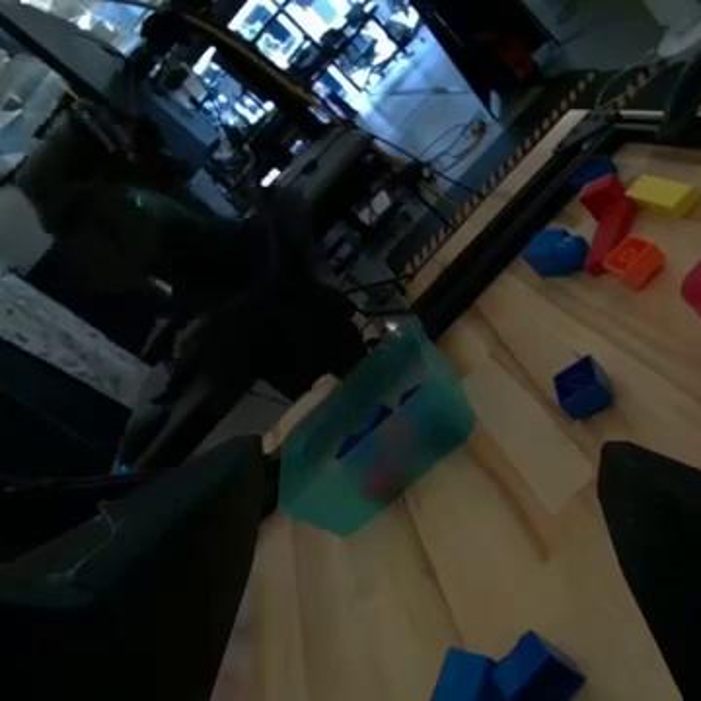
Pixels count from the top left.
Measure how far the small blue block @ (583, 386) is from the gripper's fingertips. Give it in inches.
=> I'd put it at 13.5 inches.
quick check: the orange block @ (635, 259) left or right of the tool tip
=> From what I can see, right.
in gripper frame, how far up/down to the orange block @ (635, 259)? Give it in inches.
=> The gripper's vertical error to the orange block @ (635, 259), expressed in its own frame, is 1.7 inches down.
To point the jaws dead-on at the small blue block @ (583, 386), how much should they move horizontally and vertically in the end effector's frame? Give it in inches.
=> Move the gripper 5.0 inches right and 4.5 inches down.
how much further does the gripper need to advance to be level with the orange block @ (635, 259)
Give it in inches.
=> Approximately 14.6 inches.
